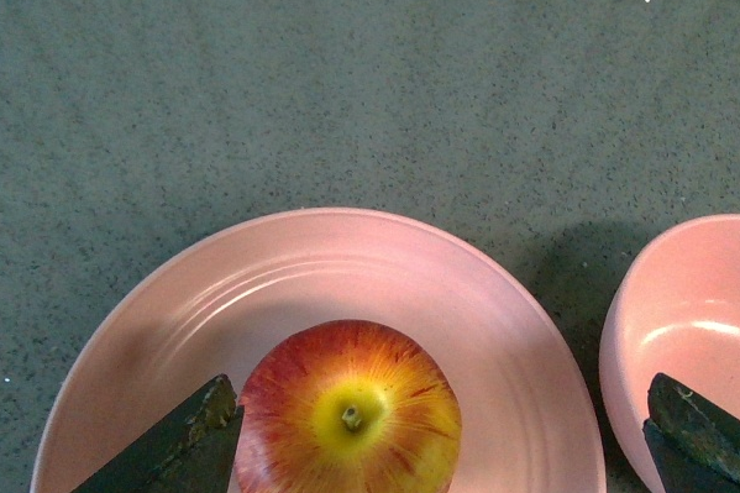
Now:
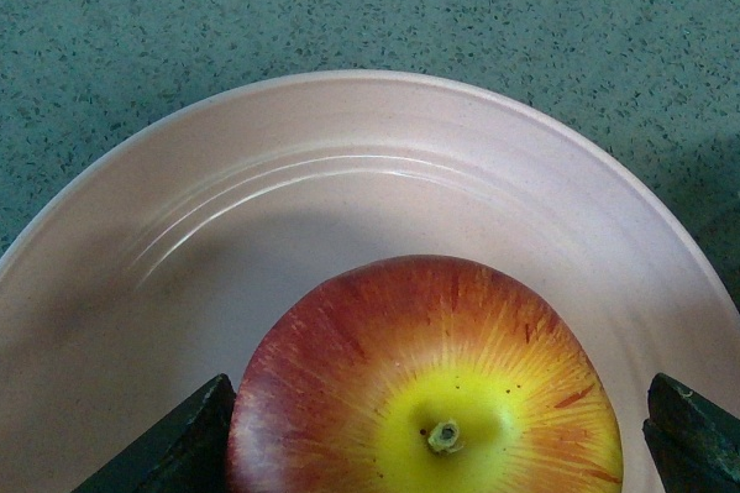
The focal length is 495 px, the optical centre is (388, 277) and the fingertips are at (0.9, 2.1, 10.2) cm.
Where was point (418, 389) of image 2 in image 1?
[336, 389]
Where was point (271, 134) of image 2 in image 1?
[254, 253]
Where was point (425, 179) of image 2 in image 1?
[360, 274]
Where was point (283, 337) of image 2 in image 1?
[263, 366]
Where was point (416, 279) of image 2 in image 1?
[336, 332]
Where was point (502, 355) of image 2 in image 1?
[382, 369]
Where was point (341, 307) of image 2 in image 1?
[294, 348]
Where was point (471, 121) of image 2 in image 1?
[387, 234]
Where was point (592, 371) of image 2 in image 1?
[440, 378]
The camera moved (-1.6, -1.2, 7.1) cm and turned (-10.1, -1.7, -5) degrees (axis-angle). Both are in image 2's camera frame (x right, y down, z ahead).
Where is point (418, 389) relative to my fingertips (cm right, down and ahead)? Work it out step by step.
Same point in image 1: (336, 389)
Lens distortion: small
With the camera's turn undone = (336, 389) rotated by (10.1, 1.7, 5) degrees = (346, 296)
Parallax in y = 296 - 389 = -93 px
Pixels from centre = 296 - 277 = 19 px
Depth = (focal length * move down - pixels from centre * move ahead) / parallax = (495 * (-1.2) - 19 * 7.1) / (-93) = (-594 - 134.9) / (-93) = -728.9 / (-93) = 7.8 cm
Right of the camera = (x - centre x) * depth / focal length = (418 - 388) * 7.8 / 495 = 0.5 cm
Down from the camera = (y - centre y) * depth / focal length = (389 - 277) * 7.8 / 495 = 1.8 cm
Offset = (right, down, depth) - fingertips = (0.5, 1.8, 7.8) - (0.9, 2.1, 10.2) = (-0.4, -0.3, -2.4) cm
Between the fingers? maybe
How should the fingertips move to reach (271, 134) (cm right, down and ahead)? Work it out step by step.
Same point in image 1: (254, 253)
Lens distortion: small
With the camera's turn undone = (254, 253) rotated by (10.1, 1.7, 5) degrees = (273, 153)
Parallax in y = 153 - 134 = 19 px
Pixels from centre = 153 - 277 = -124 px
Depth = (focal length * move down - pixels from centre * move ahead) / parallax = (495 * (-1.2) - (-124) * 7.1) / 19 = (-594 - (-880.4)) / 19 = 286.4 / 19 = 15.1 cm
Right of the camera = (x - centre x) * depth / focal length = (271 - 388) * 15.1 / 495 = -3.6 cm
Down from the camera = (y - centre y) * depth / focal length = (134 - 277) * 15.1 / 495 = -4.4 cm
Offset = (right, down, depth) - fingertips = (-3.6, -4.4, 15.1) - (0.9, 2.1, 10.2) = (-4.5, -6.5, 4.9) cm
Between the fingers? no
